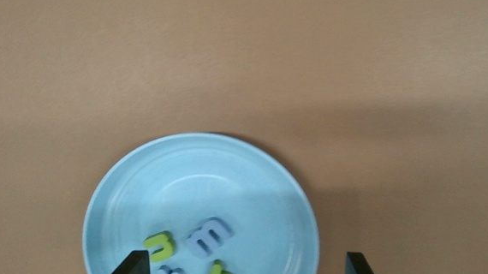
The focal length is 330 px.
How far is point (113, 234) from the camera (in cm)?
29.5
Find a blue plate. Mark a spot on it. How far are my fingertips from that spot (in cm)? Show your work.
Where the fingertips would meet: pixel (247, 270), depth: about 16.4 cm
Blue plate: pixel (182, 183), depth: about 29.4 cm
Forward = object depth - fingertip depth = 29.4 - 16.4 = 13.0 cm
Right of the fingertips: about -6.5 cm
Down from the fingertips: about -2.8 cm
Total distance = sqrt(forward^2 + right^2 + down^2) = sqrt(13.0^2 + (-6.5)^2 + (-2.8)^2) = 14.8 cm
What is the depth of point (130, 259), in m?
0.138
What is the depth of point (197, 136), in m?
0.266
